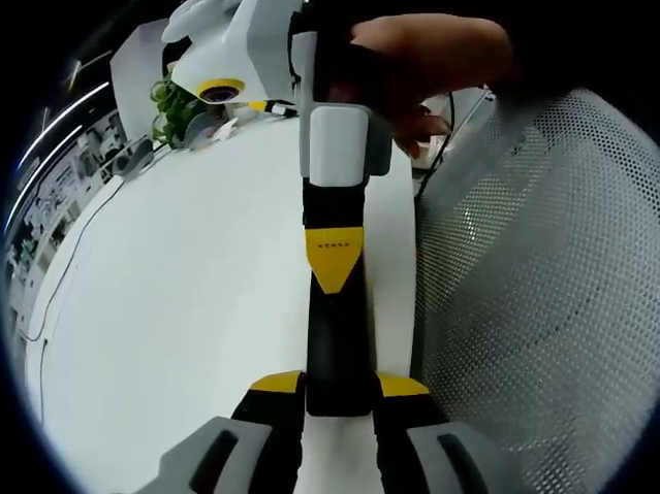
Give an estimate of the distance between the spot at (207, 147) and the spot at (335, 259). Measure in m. 0.493 meters
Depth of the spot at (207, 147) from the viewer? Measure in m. 0.415 meters
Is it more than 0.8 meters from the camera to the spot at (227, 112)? No
